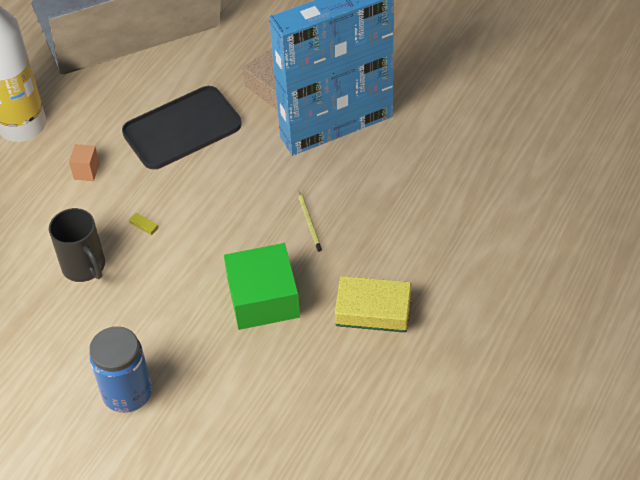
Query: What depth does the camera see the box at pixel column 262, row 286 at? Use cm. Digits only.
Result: 207
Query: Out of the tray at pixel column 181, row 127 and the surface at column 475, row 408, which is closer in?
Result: surface at column 475, row 408
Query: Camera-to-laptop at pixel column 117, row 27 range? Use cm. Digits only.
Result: 238
